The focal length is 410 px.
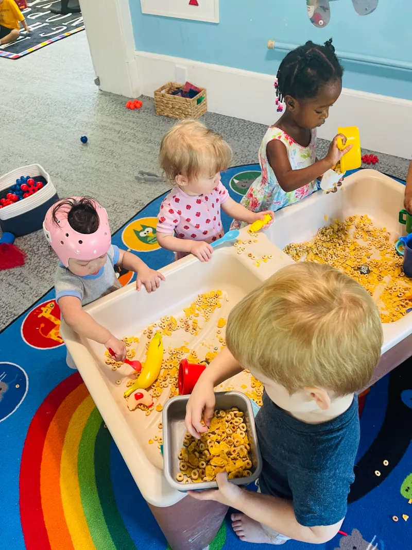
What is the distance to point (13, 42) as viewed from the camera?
3.71 meters

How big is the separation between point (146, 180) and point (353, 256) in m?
1.18

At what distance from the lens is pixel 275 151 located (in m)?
1.17

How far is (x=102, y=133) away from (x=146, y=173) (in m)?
0.59

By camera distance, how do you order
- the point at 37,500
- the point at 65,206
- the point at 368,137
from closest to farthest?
1. the point at 65,206
2. the point at 37,500
3. the point at 368,137

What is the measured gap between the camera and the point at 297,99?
44.0 inches

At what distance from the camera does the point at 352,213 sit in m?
1.45

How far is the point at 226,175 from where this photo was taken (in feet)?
6.79

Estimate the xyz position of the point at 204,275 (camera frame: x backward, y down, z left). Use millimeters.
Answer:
(-1122, 1, 5)

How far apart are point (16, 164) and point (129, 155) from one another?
0.62 m

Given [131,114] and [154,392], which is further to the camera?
[131,114]

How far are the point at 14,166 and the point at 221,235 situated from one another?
1.54m

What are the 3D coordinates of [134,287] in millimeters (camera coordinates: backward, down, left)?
(-1011, 32, 175)

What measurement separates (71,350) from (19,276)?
914 mm

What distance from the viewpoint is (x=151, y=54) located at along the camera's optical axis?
261 cm

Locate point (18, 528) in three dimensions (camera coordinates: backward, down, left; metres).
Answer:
(-1.00, 0.62, 0.46)

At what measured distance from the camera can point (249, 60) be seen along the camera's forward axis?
90.4 inches

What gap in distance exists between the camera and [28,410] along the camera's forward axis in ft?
4.02

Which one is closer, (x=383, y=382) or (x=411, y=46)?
(x=383, y=382)

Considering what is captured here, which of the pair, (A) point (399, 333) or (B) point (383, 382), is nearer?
(A) point (399, 333)

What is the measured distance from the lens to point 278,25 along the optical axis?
208cm

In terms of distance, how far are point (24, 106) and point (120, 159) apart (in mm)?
1059

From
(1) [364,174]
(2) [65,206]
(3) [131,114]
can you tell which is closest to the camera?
(2) [65,206]
